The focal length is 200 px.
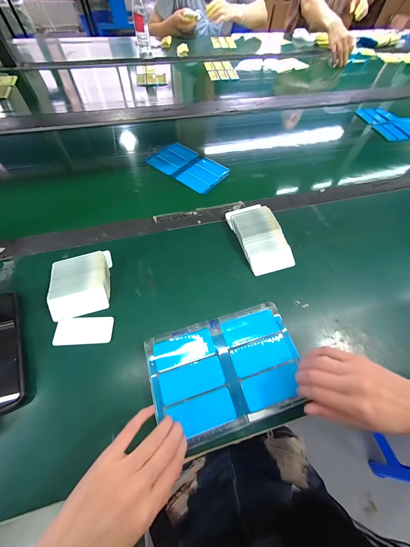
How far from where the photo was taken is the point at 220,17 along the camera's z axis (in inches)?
42.57

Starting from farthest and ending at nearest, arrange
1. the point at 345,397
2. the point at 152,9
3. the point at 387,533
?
the point at 152,9
the point at 387,533
the point at 345,397

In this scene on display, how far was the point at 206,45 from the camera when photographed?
1231 mm

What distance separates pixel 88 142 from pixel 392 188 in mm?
1518

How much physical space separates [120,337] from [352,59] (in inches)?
61.49

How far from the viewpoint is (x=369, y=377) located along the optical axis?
8.00 inches

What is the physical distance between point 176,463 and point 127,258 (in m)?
0.292

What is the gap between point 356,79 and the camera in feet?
3.786

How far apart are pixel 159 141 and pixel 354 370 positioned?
2.594 m

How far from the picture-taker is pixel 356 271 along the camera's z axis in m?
0.406

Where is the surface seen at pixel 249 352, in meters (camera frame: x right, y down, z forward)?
(0.063, 0.111, 0.283)

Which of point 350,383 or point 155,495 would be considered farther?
point 350,383

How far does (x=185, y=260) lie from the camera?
37.4 cm

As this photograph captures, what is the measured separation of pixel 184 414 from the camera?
24.5cm

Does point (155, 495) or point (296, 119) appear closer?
point (155, 495)

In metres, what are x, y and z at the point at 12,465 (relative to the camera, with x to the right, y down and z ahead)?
(-0.262, 0.261, 0.273)

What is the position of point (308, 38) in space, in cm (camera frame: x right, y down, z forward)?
(58.9, -133.0, 114.0)

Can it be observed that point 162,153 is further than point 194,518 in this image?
Yes

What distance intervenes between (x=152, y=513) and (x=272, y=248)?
1.198 feet

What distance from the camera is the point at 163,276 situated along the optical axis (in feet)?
1.164

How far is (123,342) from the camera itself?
0.299 metres

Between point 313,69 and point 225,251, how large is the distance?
69.84 inches

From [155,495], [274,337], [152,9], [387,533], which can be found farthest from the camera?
[152,9]
